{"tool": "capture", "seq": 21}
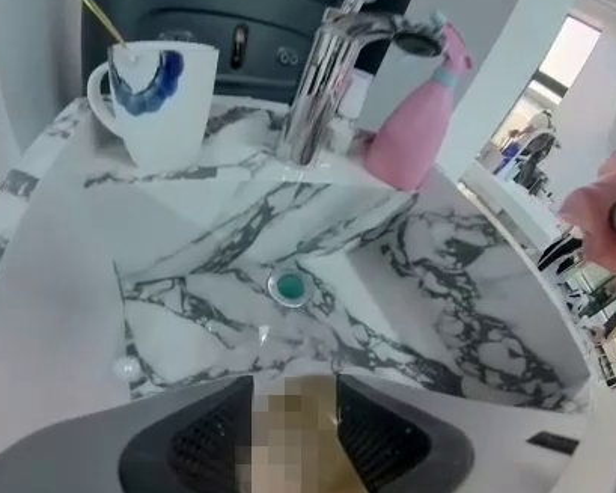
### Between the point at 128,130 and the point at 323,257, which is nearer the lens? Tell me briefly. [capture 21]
the point at 128,130

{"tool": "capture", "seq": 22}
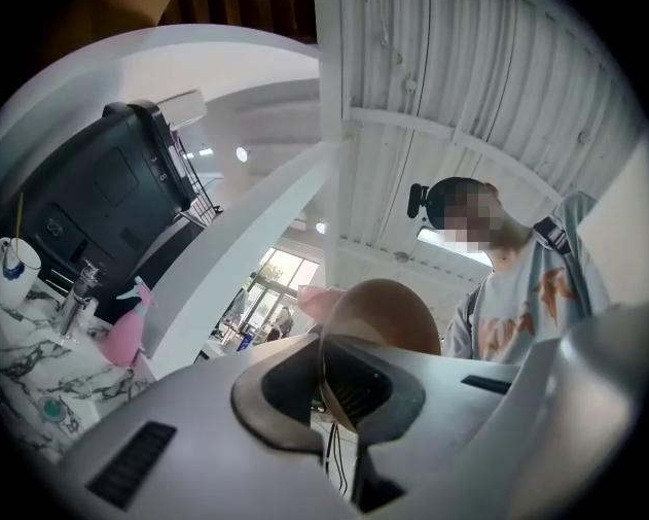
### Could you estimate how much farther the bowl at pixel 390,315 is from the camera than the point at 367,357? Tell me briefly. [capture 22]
It's 6.3 centimeters farther away.

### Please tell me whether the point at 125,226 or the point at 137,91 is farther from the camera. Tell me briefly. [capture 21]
The point at 125,226 is deeper.

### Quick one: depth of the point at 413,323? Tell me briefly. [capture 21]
I'd say 31.2 centimeters.

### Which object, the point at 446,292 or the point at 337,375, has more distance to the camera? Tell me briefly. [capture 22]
Farther: the point at 446,292

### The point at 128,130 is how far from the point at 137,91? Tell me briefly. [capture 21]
roughly 3.3 centimeters

